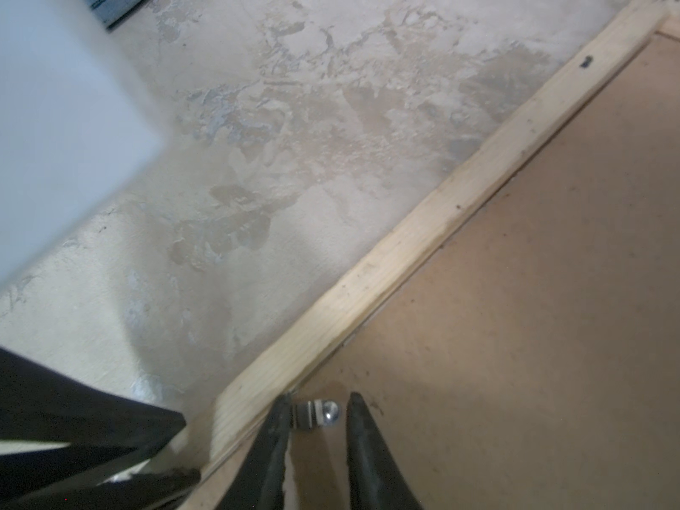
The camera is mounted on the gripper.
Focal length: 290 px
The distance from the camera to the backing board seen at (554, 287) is 10.8 cm.
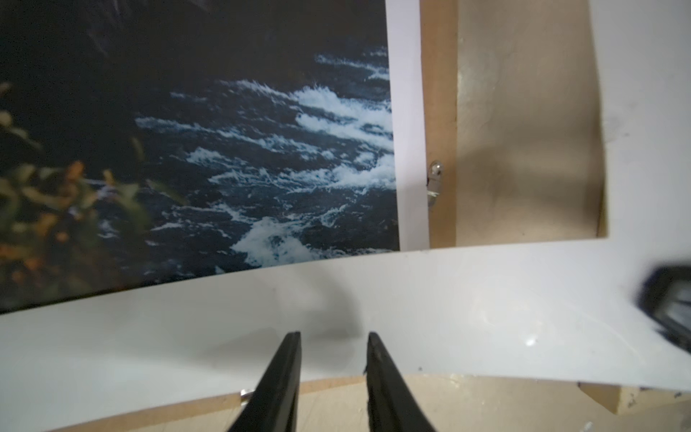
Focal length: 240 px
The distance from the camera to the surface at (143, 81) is 9.9 cm.
